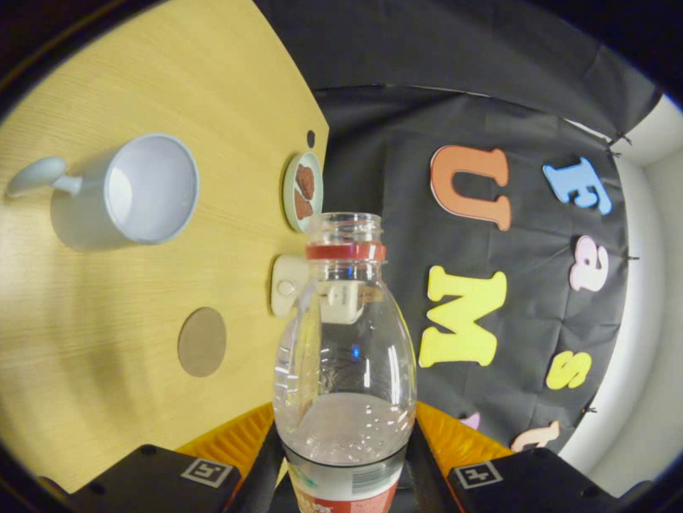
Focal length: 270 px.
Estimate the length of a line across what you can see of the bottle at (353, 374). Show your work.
True span ≈ 5.5 cm
Opposite edges: (274, 374), (415, 374)
Span in the image = 415 - 274 = 141 px
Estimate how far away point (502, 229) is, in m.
0.779
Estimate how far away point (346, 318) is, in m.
0.098
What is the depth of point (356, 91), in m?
0.703
